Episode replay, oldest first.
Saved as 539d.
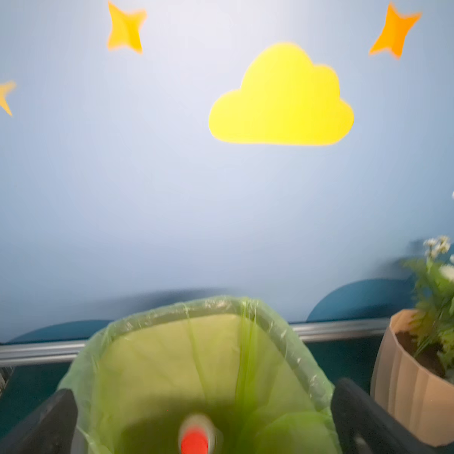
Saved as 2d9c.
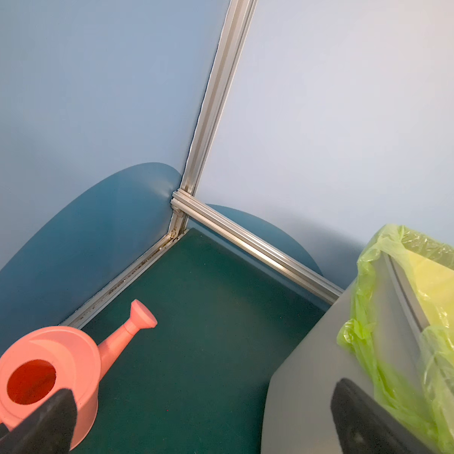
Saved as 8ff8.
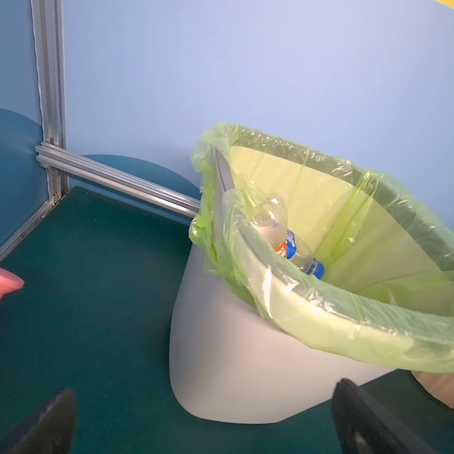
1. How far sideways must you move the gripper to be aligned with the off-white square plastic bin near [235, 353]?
35 millimeters to the right
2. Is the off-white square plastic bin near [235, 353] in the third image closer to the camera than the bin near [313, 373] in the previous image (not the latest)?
Yes
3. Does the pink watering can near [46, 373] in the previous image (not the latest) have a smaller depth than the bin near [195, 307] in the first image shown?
Yes
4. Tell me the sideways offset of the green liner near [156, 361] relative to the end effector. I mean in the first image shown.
57 millimeters to the left
